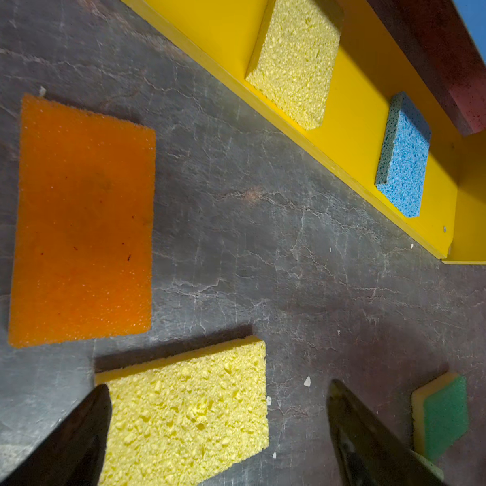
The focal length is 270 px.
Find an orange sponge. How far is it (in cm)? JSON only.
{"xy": [85, 213], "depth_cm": 14.5}
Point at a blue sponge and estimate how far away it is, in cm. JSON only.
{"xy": [406, 135], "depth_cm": 31.9}
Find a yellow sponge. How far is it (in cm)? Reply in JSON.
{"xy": [188, 402], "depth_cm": 17.7}
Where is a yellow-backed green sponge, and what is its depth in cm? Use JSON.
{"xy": [439, 400], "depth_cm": 34.8}
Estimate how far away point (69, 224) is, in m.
0.14
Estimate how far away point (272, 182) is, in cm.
24.4
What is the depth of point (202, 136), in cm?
20.9
